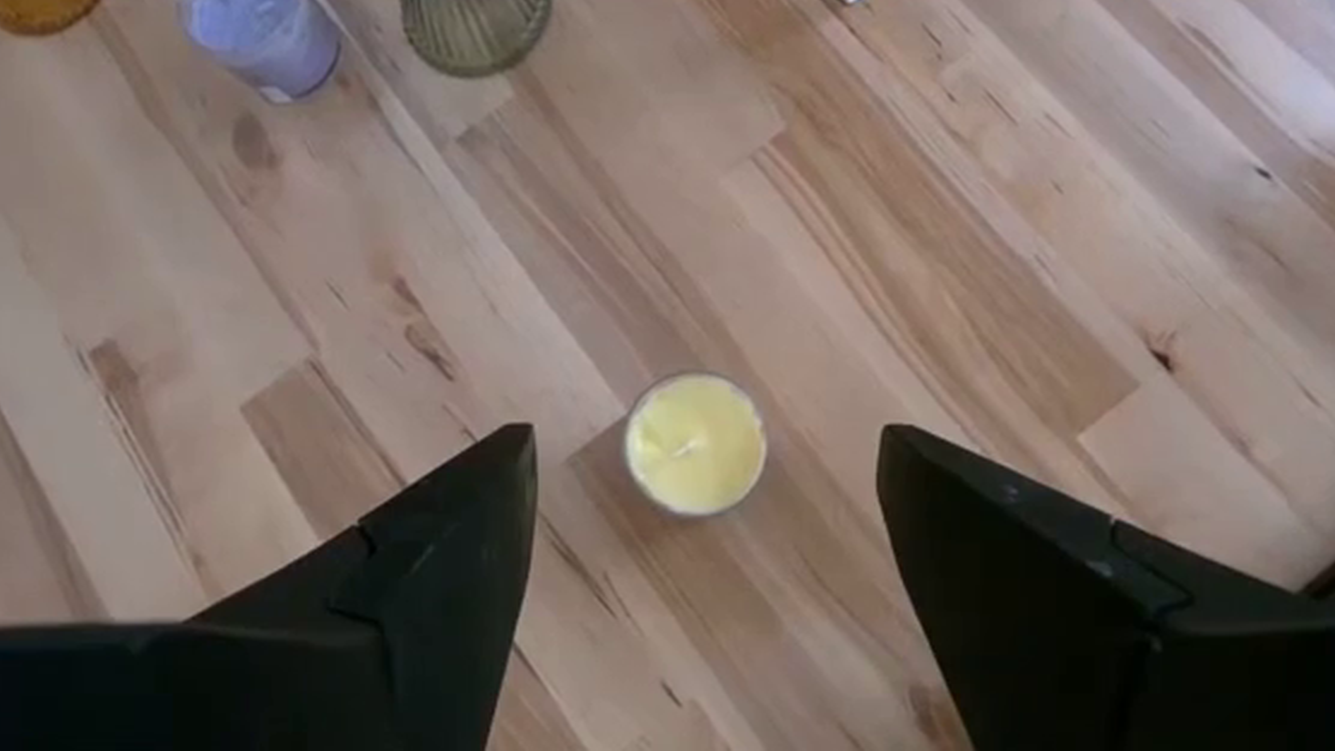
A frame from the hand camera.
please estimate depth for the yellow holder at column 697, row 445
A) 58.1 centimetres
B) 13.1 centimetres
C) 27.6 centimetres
C
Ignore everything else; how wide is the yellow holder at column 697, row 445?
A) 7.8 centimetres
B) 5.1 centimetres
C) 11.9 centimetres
B
